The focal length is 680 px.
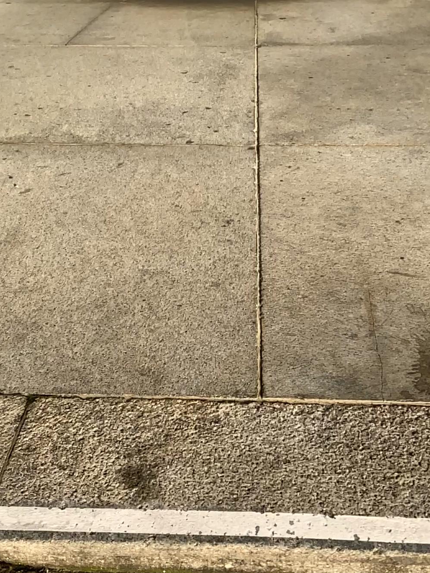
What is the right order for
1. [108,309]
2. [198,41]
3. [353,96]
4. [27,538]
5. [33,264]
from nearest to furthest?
[27,538]
[108,309]
[33,264]
[353,96]
[198,41]

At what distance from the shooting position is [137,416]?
1.36 metres

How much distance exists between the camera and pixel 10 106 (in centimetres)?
297

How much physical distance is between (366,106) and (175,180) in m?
1.04

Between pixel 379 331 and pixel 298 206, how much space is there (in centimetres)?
66

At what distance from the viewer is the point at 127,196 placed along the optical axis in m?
2.20

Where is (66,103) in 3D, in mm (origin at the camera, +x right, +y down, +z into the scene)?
(-647, -796, 2991)

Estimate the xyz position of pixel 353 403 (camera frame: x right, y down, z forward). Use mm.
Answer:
(280, 236, 1376)

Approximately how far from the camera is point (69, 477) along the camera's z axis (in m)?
1.23

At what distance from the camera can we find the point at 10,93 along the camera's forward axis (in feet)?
10.3

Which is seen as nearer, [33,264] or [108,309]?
[108,309]

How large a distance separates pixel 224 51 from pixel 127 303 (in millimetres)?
2427

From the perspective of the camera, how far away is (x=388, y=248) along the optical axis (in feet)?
6.24

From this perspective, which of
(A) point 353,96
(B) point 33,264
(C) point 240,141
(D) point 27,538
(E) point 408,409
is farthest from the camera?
(A) point 353,96

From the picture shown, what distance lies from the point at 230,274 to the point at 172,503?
749mm

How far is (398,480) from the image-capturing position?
121cm

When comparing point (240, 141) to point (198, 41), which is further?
point (198, 41)

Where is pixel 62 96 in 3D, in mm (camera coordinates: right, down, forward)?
(-678, -847, 3072)

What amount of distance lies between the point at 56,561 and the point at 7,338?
546 mm

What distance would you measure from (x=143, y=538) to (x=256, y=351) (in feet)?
1.71

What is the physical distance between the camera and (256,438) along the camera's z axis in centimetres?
130

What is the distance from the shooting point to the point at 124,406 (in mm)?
1380
